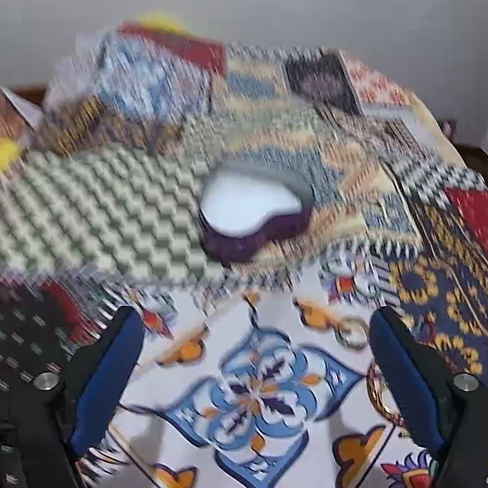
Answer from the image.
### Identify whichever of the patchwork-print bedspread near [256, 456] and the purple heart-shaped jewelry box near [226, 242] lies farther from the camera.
the purple heart-shaped jewelry box

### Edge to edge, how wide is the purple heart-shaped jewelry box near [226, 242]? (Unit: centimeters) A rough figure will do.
9 centimeters

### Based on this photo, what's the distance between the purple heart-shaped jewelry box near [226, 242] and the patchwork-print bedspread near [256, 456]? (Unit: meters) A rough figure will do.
0.16 meters

